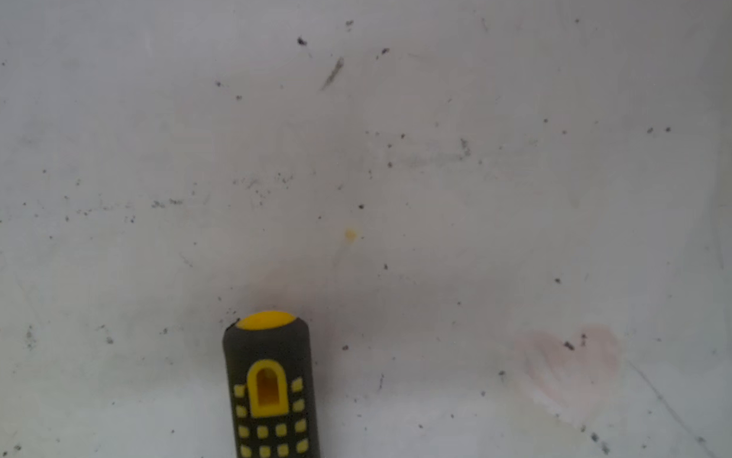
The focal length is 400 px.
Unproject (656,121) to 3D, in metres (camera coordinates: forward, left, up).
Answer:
(0.148, -0.094, 0.032)

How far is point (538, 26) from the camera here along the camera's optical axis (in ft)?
0.478

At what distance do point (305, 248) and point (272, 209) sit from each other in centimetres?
1.6

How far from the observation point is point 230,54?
0.133 meters

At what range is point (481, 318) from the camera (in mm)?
138

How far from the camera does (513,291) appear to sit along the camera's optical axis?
0.140 metres

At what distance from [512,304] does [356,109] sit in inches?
3.16

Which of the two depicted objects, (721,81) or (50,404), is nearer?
(50,404)

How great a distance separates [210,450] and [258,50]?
127mm

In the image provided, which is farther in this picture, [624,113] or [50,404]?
[624,113]

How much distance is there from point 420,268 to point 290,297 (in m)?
0.045

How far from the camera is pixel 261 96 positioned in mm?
134

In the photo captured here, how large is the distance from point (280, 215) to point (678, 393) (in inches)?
5.74

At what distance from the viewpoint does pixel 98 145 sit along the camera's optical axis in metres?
0.126

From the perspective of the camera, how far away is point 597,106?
0.146 metres

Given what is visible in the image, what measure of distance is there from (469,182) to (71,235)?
0.443 feet

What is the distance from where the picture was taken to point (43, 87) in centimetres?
12.5

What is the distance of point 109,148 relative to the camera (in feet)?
0.415

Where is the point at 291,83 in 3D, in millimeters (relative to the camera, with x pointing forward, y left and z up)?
(135, 26, 44)

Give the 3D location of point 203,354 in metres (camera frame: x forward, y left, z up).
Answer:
(0.127, 0.056, -0.040)
